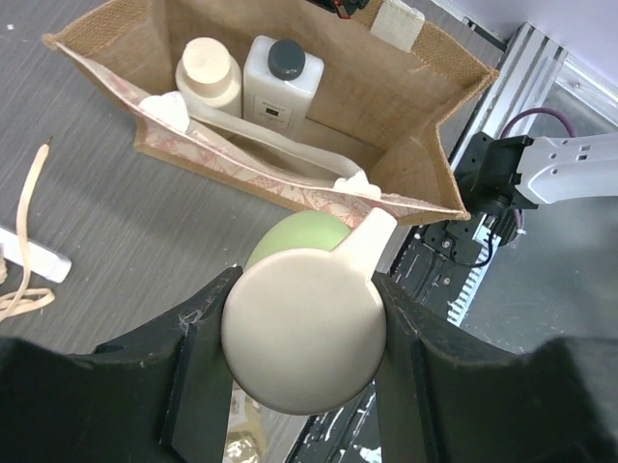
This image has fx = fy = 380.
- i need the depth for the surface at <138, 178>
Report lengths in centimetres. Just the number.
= 49.6
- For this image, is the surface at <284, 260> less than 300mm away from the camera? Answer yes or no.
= yes
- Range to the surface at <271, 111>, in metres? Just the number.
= 0.434
